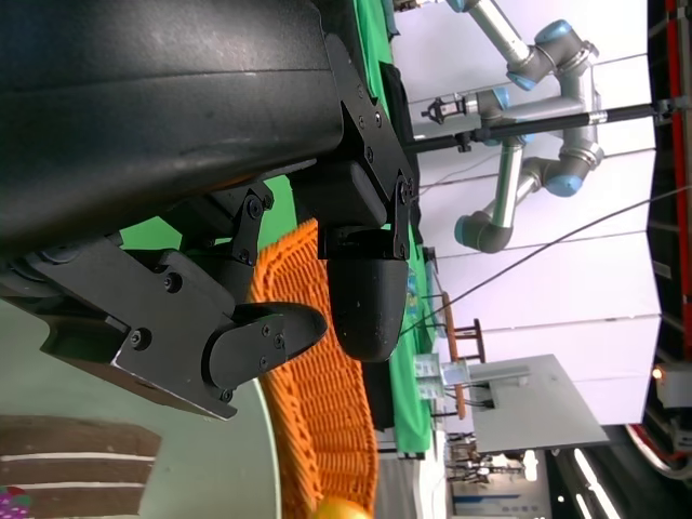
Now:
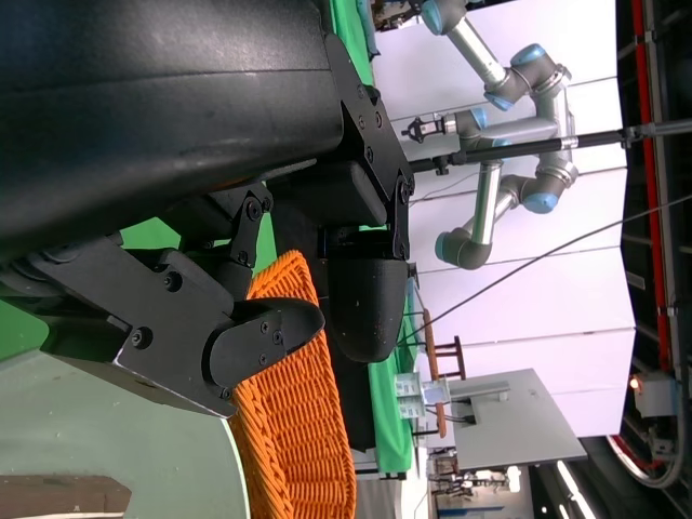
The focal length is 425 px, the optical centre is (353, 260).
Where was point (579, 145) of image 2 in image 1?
[608, 119]
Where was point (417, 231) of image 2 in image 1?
[436, 216]
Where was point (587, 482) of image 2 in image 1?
[606, 472]
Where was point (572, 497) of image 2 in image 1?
[590, 487]
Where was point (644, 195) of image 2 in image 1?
[672, 178]
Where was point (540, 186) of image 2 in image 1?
[563, 168]
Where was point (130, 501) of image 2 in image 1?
[160, 446]
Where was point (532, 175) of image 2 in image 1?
[555, 157]
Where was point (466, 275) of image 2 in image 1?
[486, 258]
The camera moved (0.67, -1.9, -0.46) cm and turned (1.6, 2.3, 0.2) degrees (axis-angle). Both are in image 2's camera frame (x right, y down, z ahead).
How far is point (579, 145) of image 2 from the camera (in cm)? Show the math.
Same point in image 1: (608, 119)
Lens distortion: small
Corrected for the turn = (608, 119) rotated by (-1.6, -2.3, -0.2) degrees = (583, 134)
Shift in y = 134 - 145 = -11 px
Pixels from centre = 134 - 260 = -126 px
Depth = (focal length * move down - pixels from centre * move ahead) / shift = (425 * (-1.9) - (-126) * (-0.46)) / (-11) = (-807.5 - 57.96) / (-11) = -865.46 / (-11) = 78.7 cm
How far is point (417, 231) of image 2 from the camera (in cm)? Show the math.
Same point in image 1: (436, 216)
Lens distortion: small
Corrected for the turn = (436, 216) rotated by (-1.6, -2.3, -0.2) degrees = (418, 228)
Shift in y = 228 - 231 = -3 px, too small to triangulate
Depth: about 198.1 cm
